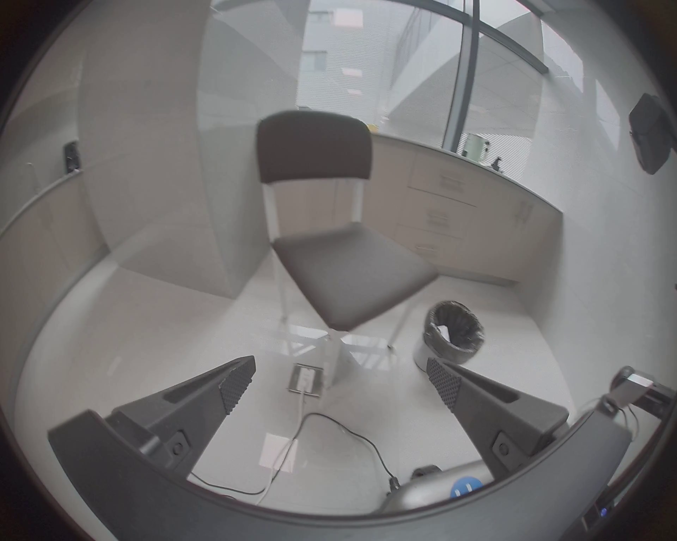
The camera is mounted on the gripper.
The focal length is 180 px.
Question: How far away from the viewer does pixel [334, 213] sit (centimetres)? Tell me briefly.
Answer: The camera is 106.9 cm from pixel [334, 213].

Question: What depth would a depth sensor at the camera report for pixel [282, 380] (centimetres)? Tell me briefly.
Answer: Pixel [282, 380] sits about 63.6 cm away.

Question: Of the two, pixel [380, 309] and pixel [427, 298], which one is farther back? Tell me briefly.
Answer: Pixel [427, 298] is further away.

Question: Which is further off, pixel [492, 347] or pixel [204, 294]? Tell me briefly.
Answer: Pixel [204, 294] is more distant.

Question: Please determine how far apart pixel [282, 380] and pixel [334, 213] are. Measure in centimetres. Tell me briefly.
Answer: The distance is about 91.1 cm.

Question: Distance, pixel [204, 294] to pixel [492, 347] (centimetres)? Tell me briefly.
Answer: Around 172.3 cm.

